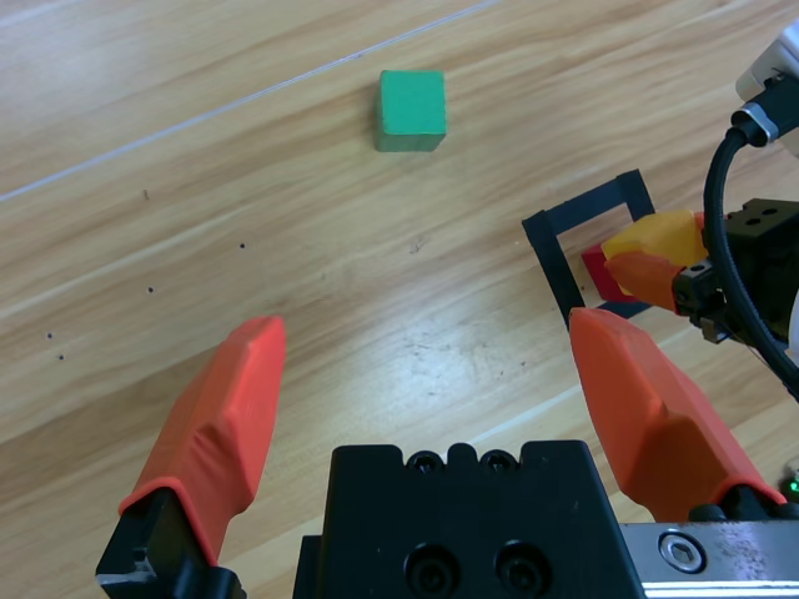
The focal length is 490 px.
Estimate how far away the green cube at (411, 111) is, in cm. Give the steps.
Physical size ≈ 5.2 cm
Opposite edges: (411, 70), (411, 151)
Size in pixels = 151 - 70 = 81 px
Distance = focal length · physical size / size in pixels = 490 · 5.2 / 81 = 31.5 cm
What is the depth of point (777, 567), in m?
0.07
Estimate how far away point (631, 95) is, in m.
0.37
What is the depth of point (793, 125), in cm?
16.9
